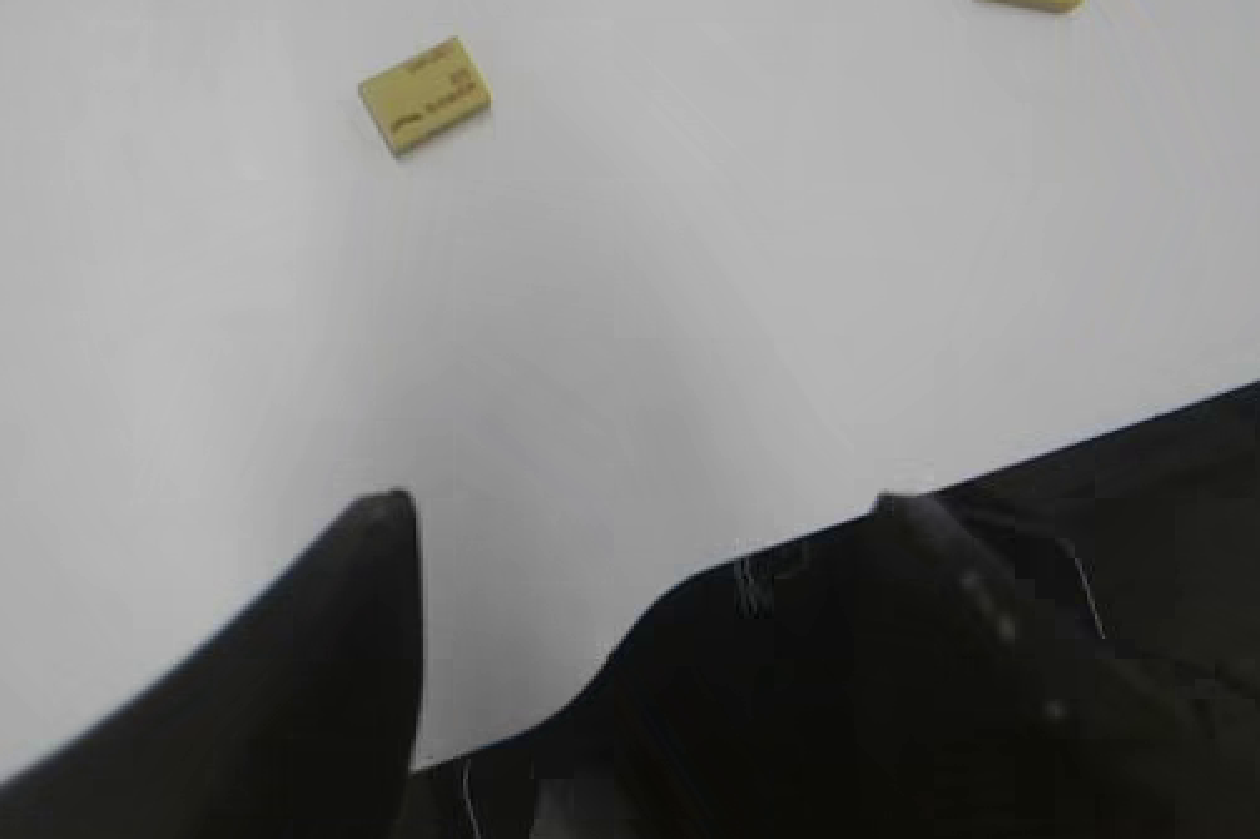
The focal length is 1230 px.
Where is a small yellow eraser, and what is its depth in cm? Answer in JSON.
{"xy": [432, 91], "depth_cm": 34.4}
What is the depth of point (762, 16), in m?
0.38
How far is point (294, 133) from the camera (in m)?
0.35
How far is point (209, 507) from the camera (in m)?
0.33
